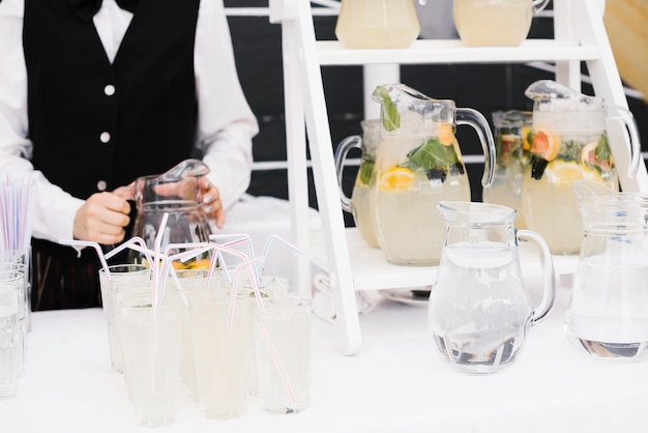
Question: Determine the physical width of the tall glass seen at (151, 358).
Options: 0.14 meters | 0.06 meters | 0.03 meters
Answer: 0.06 meters

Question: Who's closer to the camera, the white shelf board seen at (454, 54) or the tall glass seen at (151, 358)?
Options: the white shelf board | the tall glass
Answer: the tall glass

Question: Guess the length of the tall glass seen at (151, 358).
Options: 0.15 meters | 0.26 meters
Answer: 0.15 meters

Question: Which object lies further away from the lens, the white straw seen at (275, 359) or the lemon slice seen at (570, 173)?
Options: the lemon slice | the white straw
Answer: the lemon slice

